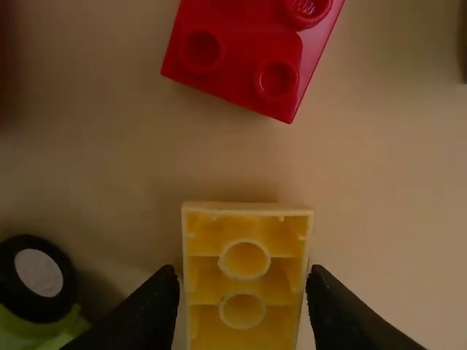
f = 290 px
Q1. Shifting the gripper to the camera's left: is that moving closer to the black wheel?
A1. yes

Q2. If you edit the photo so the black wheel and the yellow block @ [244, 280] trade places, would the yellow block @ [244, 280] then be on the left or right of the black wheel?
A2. left

